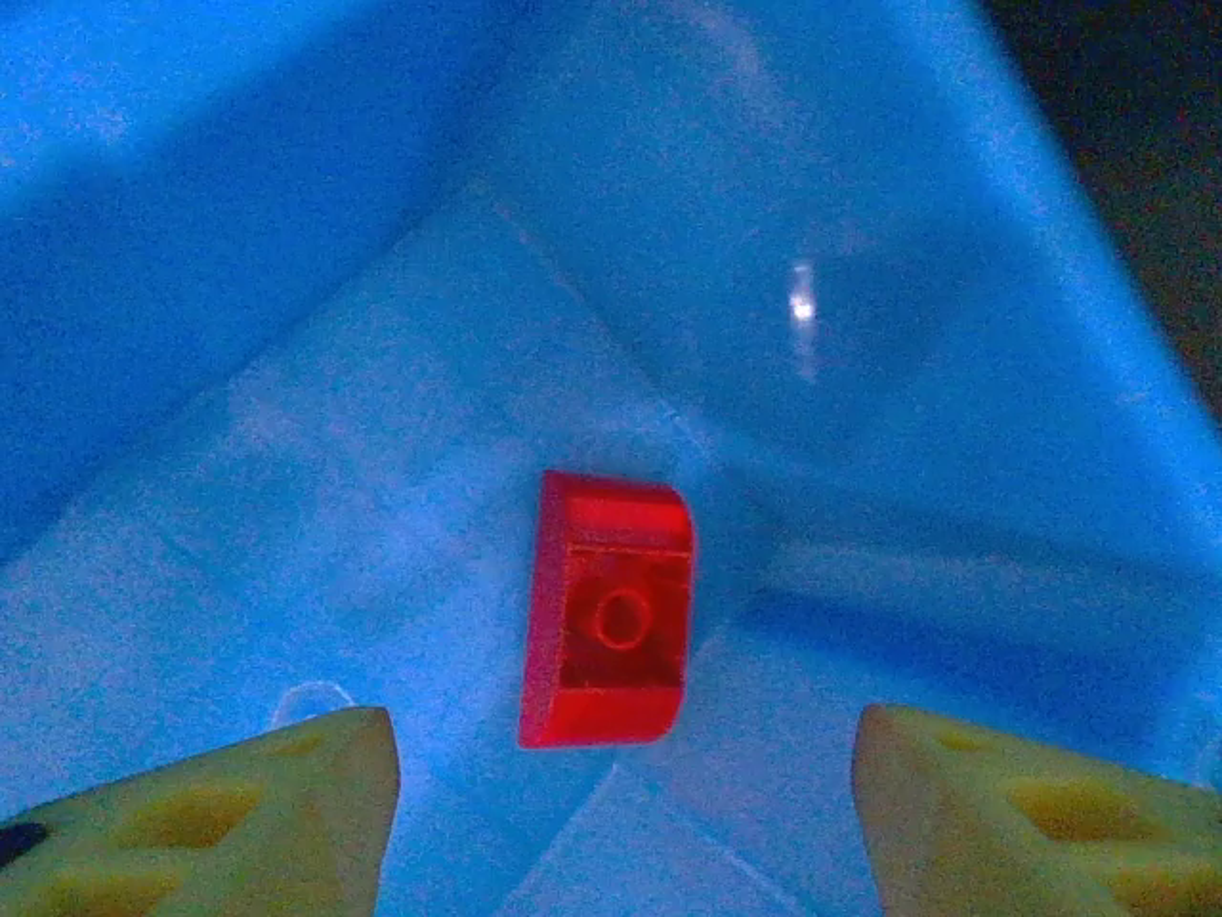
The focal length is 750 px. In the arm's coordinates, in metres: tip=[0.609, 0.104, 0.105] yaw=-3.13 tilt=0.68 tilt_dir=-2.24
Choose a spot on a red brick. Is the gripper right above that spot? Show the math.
Red brick: at (608, 631)
Where the gripper would land: (457, 642)
Error right in the image ≈ 0.027 m
Error up in the image ≈ 0.003 m
Image right, in the arm's axes = (cos(yaw), sin(yaw)) = (cos(-3.13), sin(-3.13)) = (-1.000, -0.012)
Image up, in the arm's axes = (-sin(yaw), cos(yaw)) = (0.012, -1.000)
Move = error right × image right + error up × image up = 0.027 × (-1.000, -0.012) + 0.003 × (0.012, -1.000) = (-0.027, -0.003) m
Target = tip + move = (0.609, 0.104) + (-0.027, -0.003) = (0.582, 0.101) m
Length of the move = √((-0.027)² + (-0.003)²) = 0.027 m
Lined up (within 0.02 m)? 0.027 ≥ 0.02, so no
